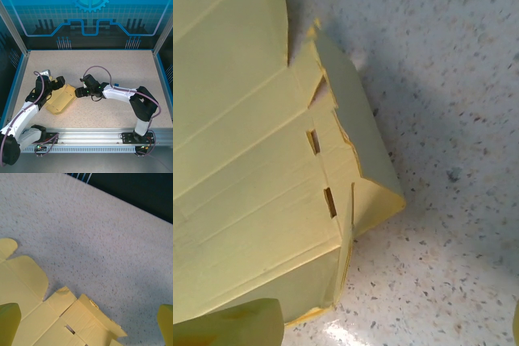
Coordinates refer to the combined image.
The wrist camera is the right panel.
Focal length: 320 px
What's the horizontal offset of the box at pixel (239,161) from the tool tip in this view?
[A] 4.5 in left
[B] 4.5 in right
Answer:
A
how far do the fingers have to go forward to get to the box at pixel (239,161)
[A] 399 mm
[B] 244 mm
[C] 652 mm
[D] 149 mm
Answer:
D
